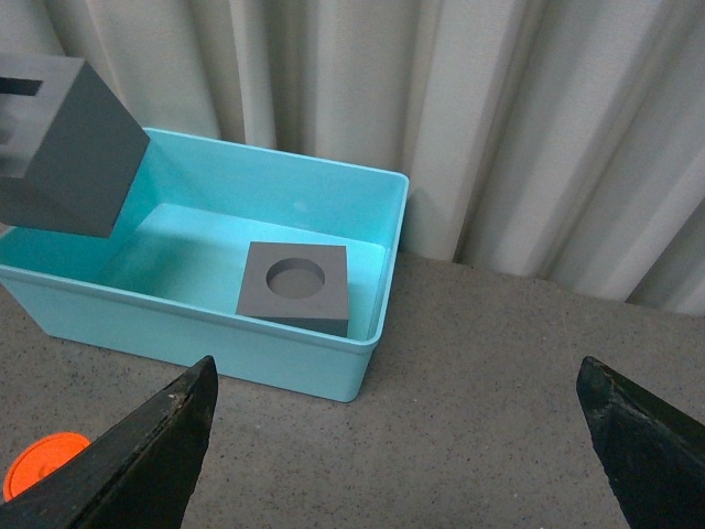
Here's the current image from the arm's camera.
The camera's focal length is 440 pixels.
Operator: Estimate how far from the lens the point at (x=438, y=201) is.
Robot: 487 millimeters
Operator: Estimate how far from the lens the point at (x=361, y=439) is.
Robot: 361 millimeters
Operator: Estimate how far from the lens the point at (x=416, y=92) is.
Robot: 460 millimeters
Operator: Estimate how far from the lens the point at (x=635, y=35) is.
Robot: 346 millimeters
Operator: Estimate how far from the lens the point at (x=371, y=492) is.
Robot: 331 millimeters
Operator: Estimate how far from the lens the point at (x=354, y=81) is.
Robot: 430 millimeters
